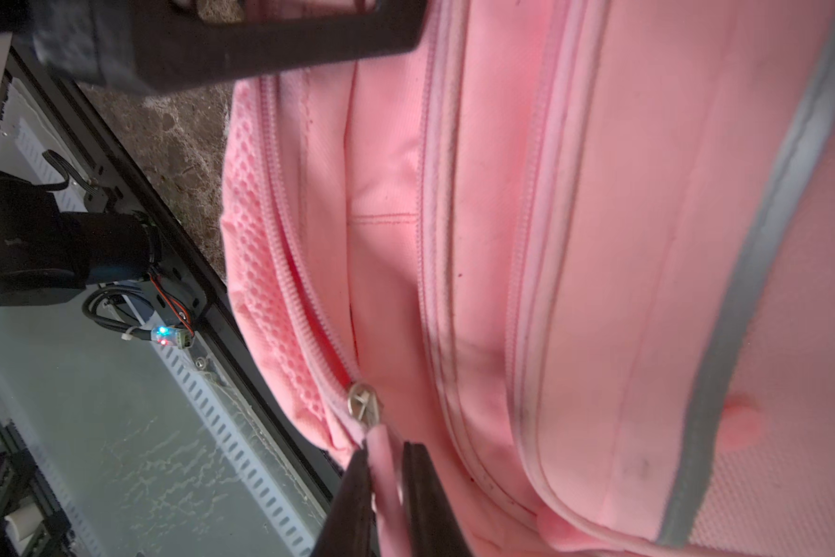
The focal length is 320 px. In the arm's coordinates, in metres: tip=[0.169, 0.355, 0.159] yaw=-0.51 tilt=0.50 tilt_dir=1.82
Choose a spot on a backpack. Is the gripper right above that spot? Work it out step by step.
Backpack: pixel (533, 217)
Spot straight below the gripper: (390, 462)
Offset right in the image ≈ 0.037 m
Offset up in the image ≈ 0.068 m
Image right, in the arm's axes = (cos(yaw), sin(yaw)) = (cos(-0.51), sin(-0.51)) = (0.873, -0.488)
Image up, in the arm's axes = (-sin(yaw), cos(yaw)) = (0.488, 0.873)
Move = offset right · image right + offset up · image up = 0.037 · (0.873, -0.488) + 0.068 · (0.488, 0.873) = (0.065, 0.041) m
Target = tip + move = (0.169, 0.355) + (0.065, 0.041) = (0.234, 0.396) m
Length of the move = √(0.065² + 0.041²) = 0.077 m
Lined up (within 0.02 m)? 0.077 ≥ 0.02, so no
